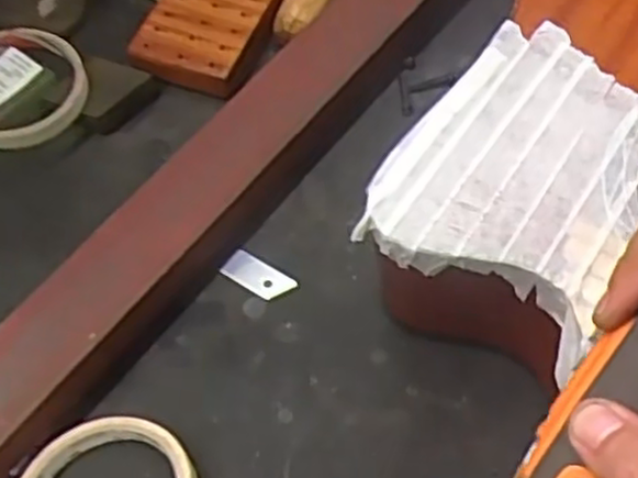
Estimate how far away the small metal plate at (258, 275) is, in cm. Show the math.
Edge pixels: (228, 259), (287, 293)
True span ≈ 4.0 cm
Span in pixels = √((287 - 228)² + (293 - 259)²) = 68 px
Focal length ≈ 810 px
Distance = focal length · true span / span in pixels = 810 · 4.0 / 68 = 47.6 cm
